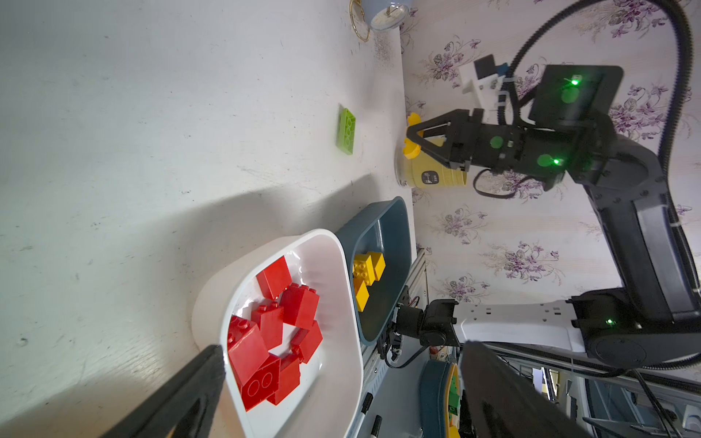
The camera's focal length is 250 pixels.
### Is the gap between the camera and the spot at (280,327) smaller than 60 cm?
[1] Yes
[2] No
[1] Yes

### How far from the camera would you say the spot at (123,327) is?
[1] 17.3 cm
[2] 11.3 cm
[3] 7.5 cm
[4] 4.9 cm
[1] 17.3 cm

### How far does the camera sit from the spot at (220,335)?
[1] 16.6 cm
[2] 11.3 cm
[1] 16.6 cm

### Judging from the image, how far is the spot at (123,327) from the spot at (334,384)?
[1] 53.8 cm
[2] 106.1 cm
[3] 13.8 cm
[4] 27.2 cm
[4] 27.2 cm

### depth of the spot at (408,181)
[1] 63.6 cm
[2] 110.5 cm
[1] 63.6 cm

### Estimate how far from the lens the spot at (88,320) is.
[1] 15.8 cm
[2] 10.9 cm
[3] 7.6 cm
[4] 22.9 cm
[1] 15.8 cm

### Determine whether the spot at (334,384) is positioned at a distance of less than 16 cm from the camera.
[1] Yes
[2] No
[2] No

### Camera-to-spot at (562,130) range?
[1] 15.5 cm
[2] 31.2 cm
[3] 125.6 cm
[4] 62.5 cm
[2] 31.2 cm

